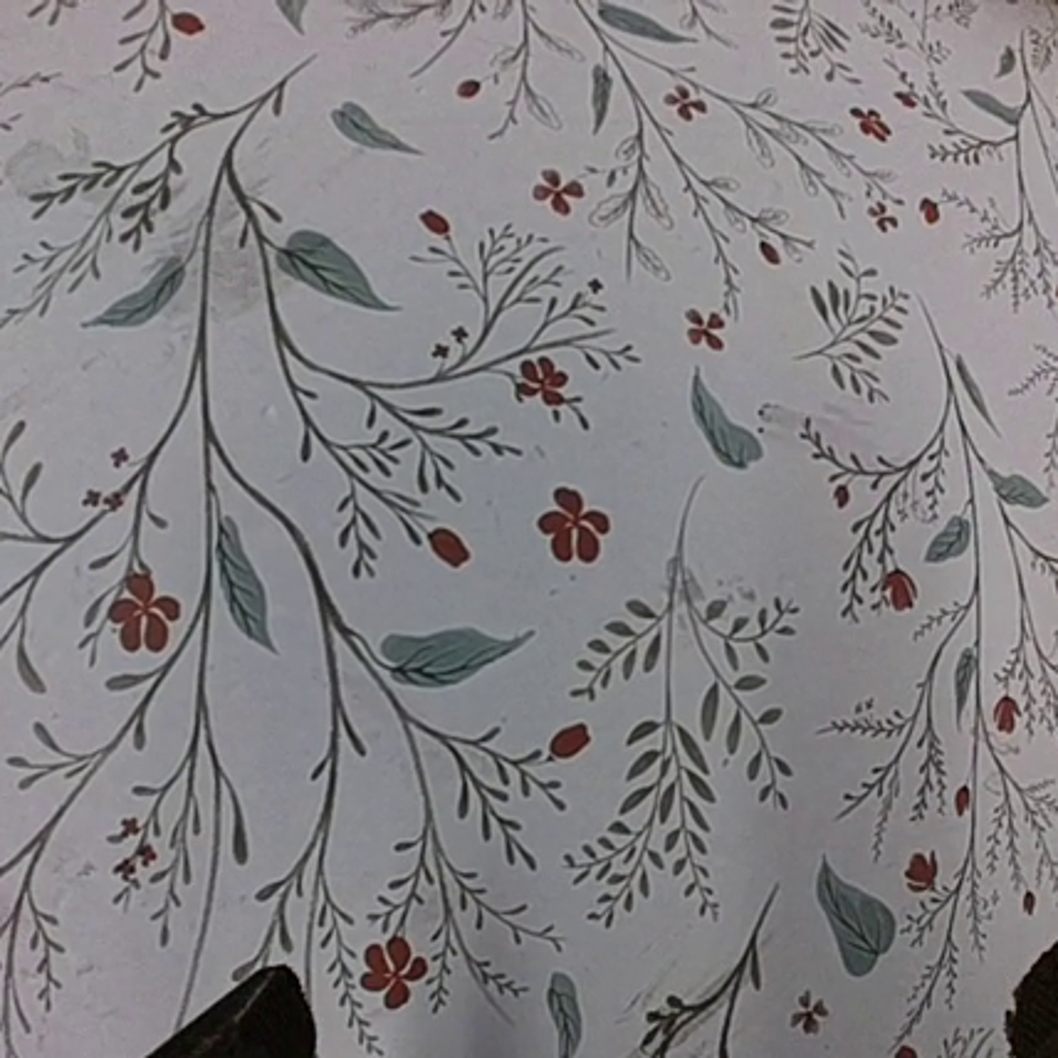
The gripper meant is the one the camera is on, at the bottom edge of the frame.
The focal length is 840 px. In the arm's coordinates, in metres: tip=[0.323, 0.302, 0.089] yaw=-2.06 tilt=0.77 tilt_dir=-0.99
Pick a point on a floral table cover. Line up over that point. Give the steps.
Floral table cover: at (510, 483)
Going straight down, the gripper lands at: (503, 918)
Error right in the image ≈ 0.002 m
Error up in the image ≈ 0.095 m
Image right, in the arm's axes = (cos(yaw), sin(yaw)) = (cos(-2.06), sin(-2.06)) = (-0.470, -0.883)
Image up, in the arm's axes = (-sin(yaw), cos(yaw)) = (0.883, -0.470)
Move = error right × image right + error up × image up = 0.002 × (-0.470, -0.883) + 0.095 × (0.883, -0.470) = (0.083, -0.046) m
Target = tip + move = (0.323, 0.302) + (0.083, -0.046) = (0.406, 0.256) m
Length of the move = √(0.083² + (-0.046)²) = 0.095 m
Already lined up (within 0.02 m)? 0.095 ≥ 0.02, so no
